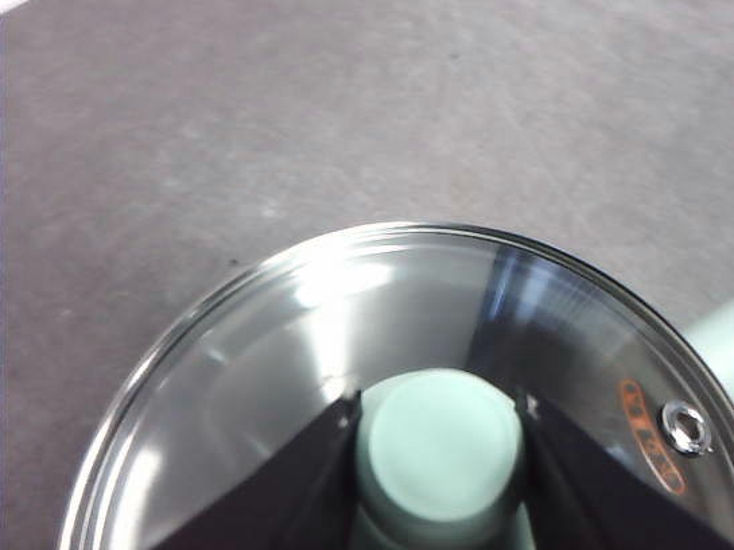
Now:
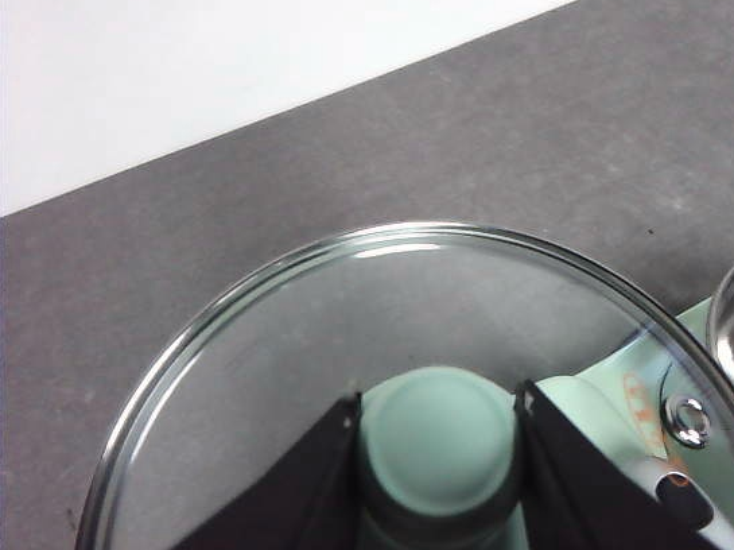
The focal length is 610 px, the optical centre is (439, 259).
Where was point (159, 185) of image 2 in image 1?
out of view
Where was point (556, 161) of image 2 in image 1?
[83, 194]
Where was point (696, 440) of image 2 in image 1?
moved
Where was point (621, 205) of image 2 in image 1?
[188, 235]
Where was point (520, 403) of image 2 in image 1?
on the gripper
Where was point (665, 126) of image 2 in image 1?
[243, 102]
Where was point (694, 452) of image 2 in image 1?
moved
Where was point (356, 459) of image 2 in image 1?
on the gripper
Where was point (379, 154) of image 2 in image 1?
out of view
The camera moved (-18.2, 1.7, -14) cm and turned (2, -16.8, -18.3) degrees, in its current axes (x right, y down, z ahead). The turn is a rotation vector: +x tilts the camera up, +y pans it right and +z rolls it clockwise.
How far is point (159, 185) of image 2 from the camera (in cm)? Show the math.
Same point in image 1: out of view, so can't triangulate
Estimated depth ≈ 53.1 cm
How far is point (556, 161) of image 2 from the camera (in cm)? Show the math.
Same point in image 1: (83, 194)
Lens distortion: small
With the camera's turn undone = (83, 194) rotated by (-2, 16.8, 18.3) degrees = (321, 151)
Disparity in x = 321 − 556 = -235 px
Pixels from centre = 321 − 439 = -118 px
Depth = (focal length × move right − pixels from centre × move ahead) / disparity = (610 × (-18.2) − (-118) × (-14)) / (-235) = (-11102 − 1652) / (-235) = -12754 / (-235) = 54.3 cm
